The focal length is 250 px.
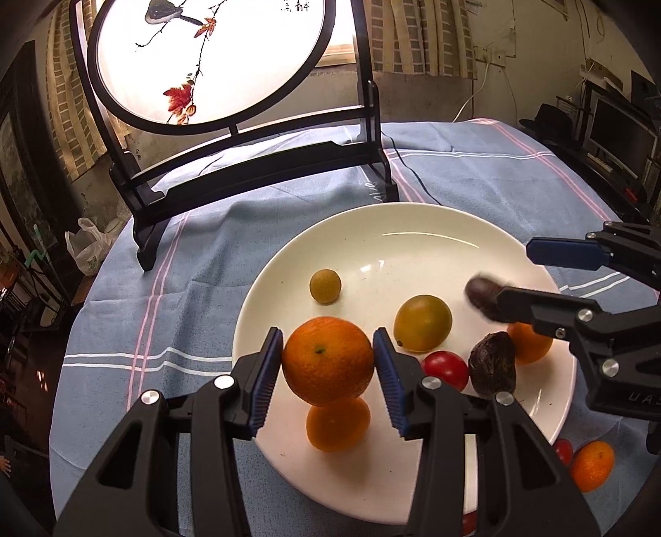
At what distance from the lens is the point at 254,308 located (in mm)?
182

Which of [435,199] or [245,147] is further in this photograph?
[245,147]

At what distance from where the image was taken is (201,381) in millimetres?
175

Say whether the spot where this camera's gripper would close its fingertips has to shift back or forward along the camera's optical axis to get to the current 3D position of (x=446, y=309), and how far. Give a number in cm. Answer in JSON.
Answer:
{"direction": "forward", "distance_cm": 2.2}

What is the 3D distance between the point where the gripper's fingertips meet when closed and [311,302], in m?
0.076

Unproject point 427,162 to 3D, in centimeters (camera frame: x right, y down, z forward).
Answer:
(16.2, -17.6, 35.7)

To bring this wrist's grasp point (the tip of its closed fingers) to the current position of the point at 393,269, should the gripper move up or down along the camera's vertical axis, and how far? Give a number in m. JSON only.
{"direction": "up", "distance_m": 0.037}

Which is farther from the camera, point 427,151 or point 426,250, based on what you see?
point 427,151

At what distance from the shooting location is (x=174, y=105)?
20.9 cm

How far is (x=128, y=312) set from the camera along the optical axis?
0.755 ft

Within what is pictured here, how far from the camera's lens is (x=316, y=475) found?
0.353 feet

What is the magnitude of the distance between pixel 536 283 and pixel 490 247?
0.186 ft

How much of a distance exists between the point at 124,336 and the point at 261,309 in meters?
0.180

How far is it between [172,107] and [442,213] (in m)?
0.322

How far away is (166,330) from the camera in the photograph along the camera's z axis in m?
0.210

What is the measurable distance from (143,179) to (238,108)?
16.2 cm

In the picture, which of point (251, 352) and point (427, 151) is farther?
point (427, 151)

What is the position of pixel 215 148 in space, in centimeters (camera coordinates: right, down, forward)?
(-13.7, -15.2, 26.6)

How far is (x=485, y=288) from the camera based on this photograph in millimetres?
127

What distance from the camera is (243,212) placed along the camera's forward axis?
31.4cm

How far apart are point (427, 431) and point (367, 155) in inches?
12.64

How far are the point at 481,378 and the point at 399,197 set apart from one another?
0.241 m

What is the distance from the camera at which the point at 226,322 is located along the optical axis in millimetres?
214

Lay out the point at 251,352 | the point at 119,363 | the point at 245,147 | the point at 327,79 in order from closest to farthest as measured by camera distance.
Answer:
the point at 251,352 < the point at 119,363 < the point at 245,147 < the point at 327,79

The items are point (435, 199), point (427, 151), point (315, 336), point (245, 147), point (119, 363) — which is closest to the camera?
point (315, 336)

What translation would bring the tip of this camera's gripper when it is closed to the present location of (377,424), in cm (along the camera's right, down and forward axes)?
(3.3, 6.3, 0.8)

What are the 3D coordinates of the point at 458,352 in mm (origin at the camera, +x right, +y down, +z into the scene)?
(96, 59, 160)
